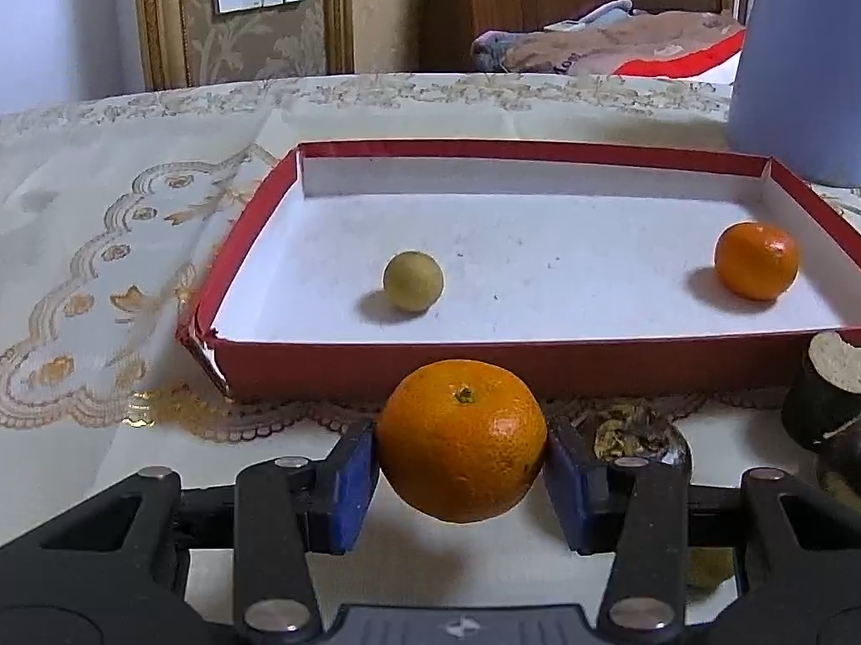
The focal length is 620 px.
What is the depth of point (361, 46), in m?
1.15
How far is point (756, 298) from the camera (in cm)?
28.7
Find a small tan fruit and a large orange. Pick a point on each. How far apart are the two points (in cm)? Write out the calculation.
Small tan fruit: at (413, 281), depth ~ 26.7 cm
Large orange: at (463, 442), depth ~ 13.1 cm
Gap in the image plane ~ 4.0 cm
Depth gap = 26.7 - 13.1 = 13.6 cm
Total distance = sqrt(gap in the image plane**2 + depth gap**2) = sqrt(4.0**2 + 13.6**2) = 14.2 cm
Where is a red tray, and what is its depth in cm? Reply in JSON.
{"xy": [550, 367], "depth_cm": 21.7}
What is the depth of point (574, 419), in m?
0.23
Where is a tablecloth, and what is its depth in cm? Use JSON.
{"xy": [11, 313], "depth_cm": 26.3}
